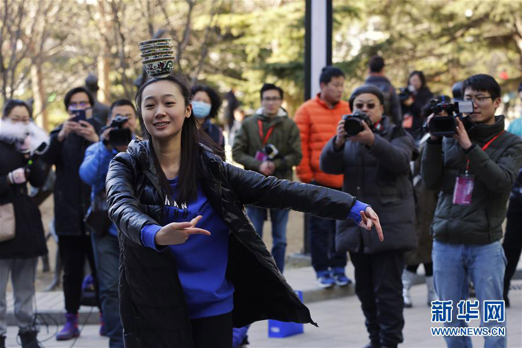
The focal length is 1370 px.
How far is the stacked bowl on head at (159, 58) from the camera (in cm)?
675.6
